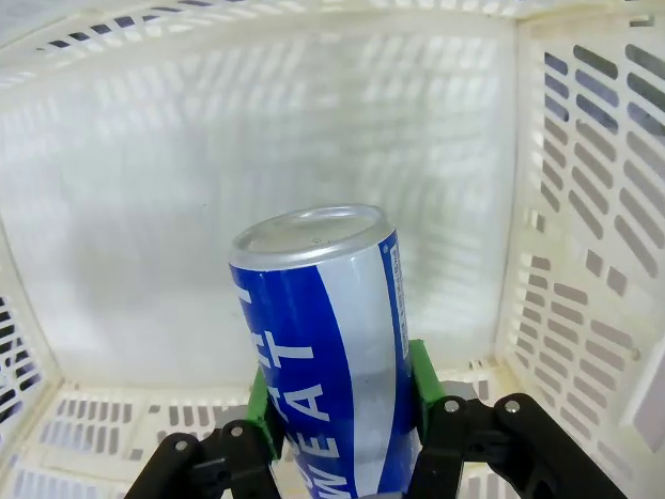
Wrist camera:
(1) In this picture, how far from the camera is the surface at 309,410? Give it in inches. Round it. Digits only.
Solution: 4
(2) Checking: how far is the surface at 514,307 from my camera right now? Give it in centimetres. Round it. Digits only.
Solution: 24
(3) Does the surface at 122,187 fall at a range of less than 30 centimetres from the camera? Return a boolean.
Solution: True
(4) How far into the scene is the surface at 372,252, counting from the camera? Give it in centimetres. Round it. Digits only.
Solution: 10
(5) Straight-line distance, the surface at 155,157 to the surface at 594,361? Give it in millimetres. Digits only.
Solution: 251
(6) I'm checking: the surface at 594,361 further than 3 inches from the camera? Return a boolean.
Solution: True
